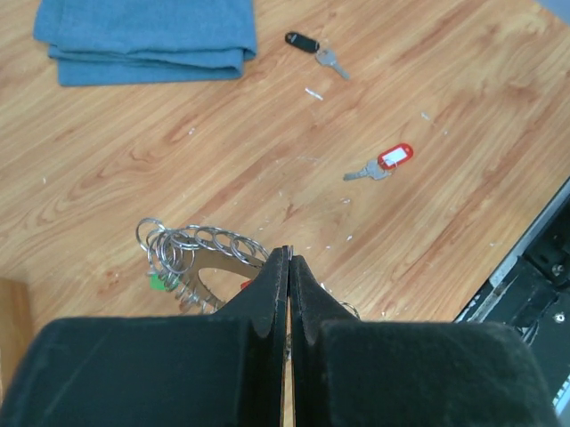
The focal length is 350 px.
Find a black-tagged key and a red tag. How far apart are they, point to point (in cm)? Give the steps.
Black-tagged key: at (301, 42), depth ≈ 45.0 cm
Red tag: at (398, 155), depth ≈ 41.3 cm
Offset across the image ≈ 19.2 cm
Depth offset = 45.0 − 41.3 = 3.7 cm
Distance = √(offset across the image² + depth offset²) = √(19.2² + 3.7²) = 19.6 cm
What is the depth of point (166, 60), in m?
0.409
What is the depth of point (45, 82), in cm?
40.6
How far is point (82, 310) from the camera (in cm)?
33.5
